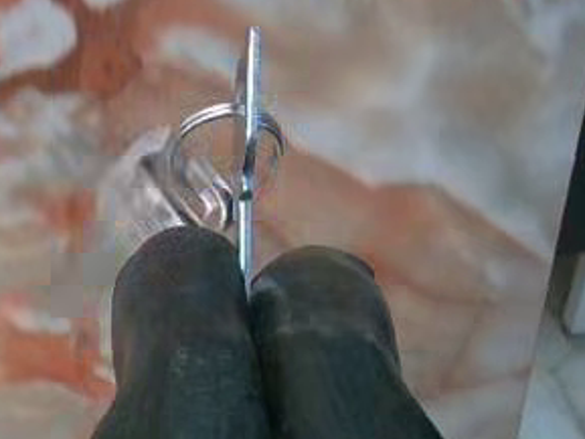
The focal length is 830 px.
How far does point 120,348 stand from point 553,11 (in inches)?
7.86

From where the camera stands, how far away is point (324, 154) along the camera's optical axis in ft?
0.872

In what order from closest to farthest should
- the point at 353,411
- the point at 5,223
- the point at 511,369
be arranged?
the point at 353,411 < the point at 5,223 < the point at 511,369

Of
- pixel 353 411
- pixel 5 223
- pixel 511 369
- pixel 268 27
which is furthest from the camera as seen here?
pixel 511 369

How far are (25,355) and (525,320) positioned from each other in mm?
186

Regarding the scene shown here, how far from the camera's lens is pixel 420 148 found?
0.875ft

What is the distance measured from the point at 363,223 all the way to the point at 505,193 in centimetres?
4.6

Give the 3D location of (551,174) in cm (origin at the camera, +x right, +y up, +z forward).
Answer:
(8.1, 1.4, 27.4)

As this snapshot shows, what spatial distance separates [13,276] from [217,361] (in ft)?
0.765

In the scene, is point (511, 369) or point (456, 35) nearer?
point (456, 35)

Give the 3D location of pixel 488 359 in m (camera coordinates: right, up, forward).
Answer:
(0.072, -0.052, 0.313)

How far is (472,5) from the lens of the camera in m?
0.244

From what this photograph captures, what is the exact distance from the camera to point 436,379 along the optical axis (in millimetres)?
317

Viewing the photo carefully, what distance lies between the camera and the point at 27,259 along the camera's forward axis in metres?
0.282

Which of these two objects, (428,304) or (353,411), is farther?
(428,304)

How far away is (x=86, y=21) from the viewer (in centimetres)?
23.9

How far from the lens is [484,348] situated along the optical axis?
31.0 centimetres

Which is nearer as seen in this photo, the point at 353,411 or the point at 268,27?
the point at 353,411

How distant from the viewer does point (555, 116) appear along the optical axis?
26.3 cm

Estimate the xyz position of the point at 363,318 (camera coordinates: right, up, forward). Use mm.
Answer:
(7, -10, 85)

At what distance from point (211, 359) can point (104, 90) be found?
0.634 feet

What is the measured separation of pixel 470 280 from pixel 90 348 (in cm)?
14.1

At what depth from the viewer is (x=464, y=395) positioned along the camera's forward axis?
32.2 centimetres
